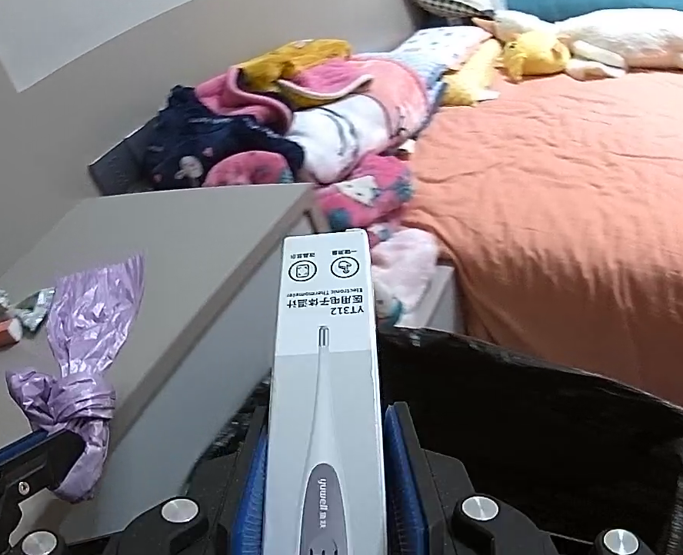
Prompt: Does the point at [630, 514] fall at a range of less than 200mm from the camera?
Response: no

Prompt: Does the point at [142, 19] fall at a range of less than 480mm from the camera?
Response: no

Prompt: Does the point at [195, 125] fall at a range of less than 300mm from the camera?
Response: no

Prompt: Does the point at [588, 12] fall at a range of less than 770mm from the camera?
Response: no

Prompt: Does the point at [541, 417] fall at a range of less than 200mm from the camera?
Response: no

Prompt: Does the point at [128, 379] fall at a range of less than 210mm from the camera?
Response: no

